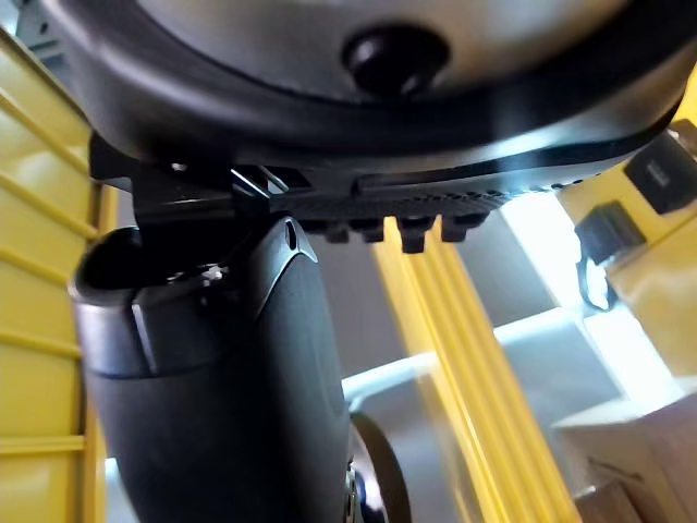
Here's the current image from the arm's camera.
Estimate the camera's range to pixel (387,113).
0.050 metres or so.
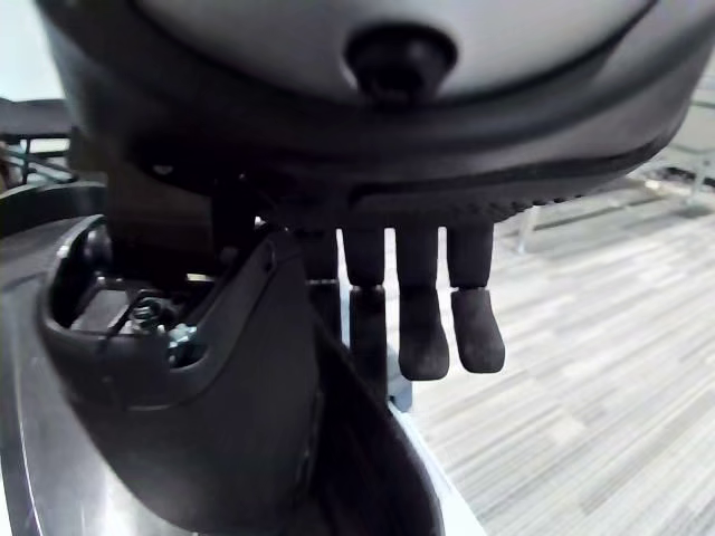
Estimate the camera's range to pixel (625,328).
1.275 metres or so.
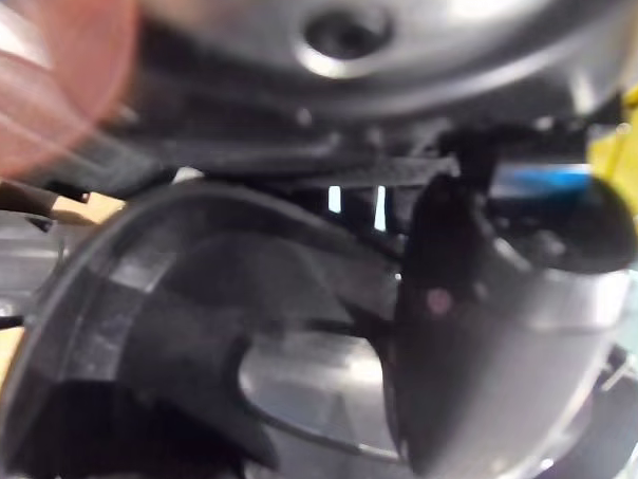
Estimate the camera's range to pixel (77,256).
0.066 metres or so.
